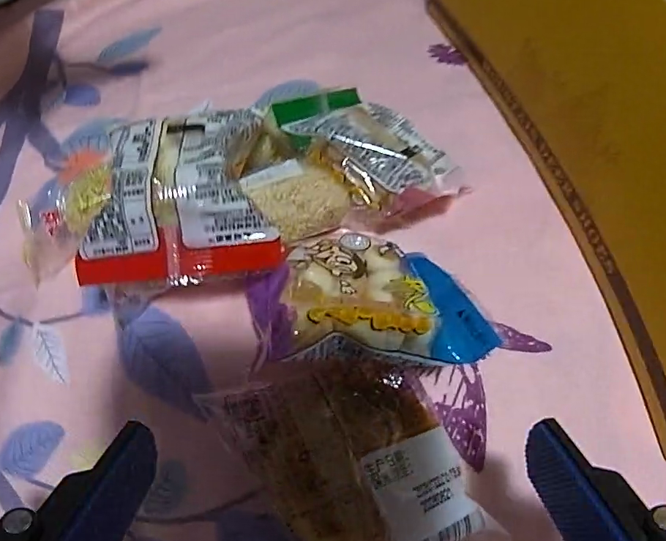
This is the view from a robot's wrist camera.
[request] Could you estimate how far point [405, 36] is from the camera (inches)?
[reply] 10.7
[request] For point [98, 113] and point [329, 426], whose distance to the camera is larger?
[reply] point [98, 113]
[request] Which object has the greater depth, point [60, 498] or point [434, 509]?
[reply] point [434, 509]
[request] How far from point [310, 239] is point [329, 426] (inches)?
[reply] 2.7
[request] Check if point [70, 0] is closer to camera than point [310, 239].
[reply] No.
